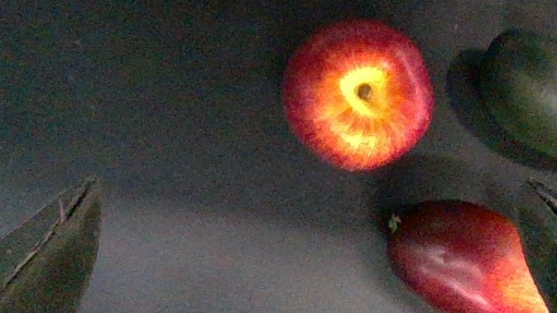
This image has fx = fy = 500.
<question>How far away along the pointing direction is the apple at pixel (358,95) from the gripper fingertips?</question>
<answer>14.4 centimeters</answer>
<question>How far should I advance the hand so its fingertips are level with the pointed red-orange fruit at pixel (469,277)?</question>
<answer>9.0 centimeters</answer>
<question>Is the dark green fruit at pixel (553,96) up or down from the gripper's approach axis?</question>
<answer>down</answer>
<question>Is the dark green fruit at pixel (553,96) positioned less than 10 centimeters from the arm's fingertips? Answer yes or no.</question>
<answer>no</answer>
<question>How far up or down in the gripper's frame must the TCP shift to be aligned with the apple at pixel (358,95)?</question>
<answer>down: 6.5 centimeters</answer>
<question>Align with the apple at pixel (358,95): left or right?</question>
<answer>right</answer>
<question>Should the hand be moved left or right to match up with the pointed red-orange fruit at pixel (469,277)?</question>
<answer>right</answer>
